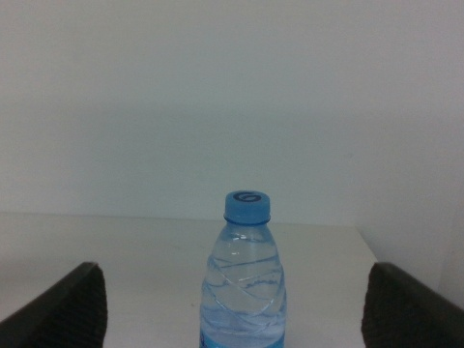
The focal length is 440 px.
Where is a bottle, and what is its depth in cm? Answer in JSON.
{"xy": [245, 291], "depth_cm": 29.8}
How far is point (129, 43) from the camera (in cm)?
57.6
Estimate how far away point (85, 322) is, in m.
0.103
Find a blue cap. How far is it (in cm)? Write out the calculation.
Position in the image: (246, 208)
Endpoints: (225, 207), (269, 207)
Apparent span = 269 - 225 = 44 px
True span ~ 3.0 cm
Distance from the camera = focal length * true span / apparent span = 440 * 3.0 / 44 = 30.0 cm
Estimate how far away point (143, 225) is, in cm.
64.6
